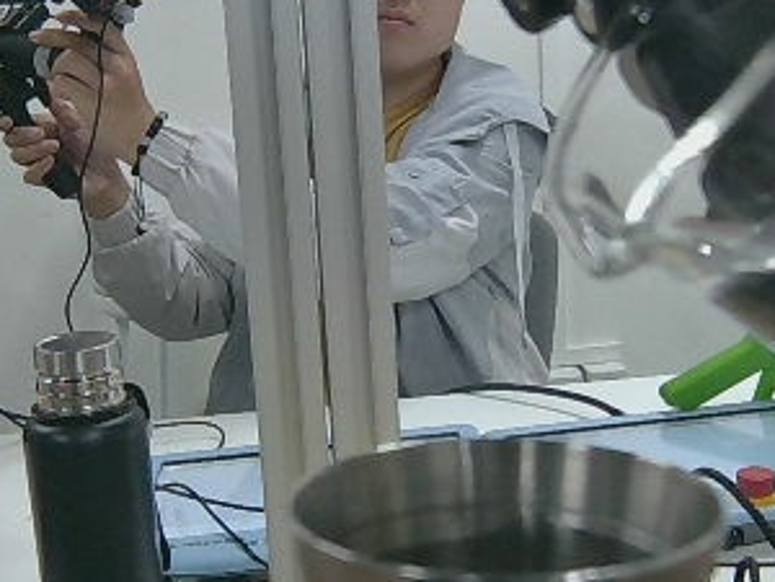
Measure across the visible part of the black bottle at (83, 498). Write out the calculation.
Physical span ≈ 6.6 cm
Edge pixels: (33, 504), (151, 491)
Span in pixels = √((151 − 33)² + (504 − 491)²) = 119 px
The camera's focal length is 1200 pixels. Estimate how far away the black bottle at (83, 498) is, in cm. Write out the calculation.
Distance = focal length × physical span / span in pixels = 1200 × 6.6 / 119 = 66.6 cm
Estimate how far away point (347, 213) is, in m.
0.51
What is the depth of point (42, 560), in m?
0.70
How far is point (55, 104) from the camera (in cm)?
109.8
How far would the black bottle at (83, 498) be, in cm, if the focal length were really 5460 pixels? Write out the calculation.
Distance = focal length × physical span / span in pixels = 5460 × 6.6 / 119 = 302.8 cm
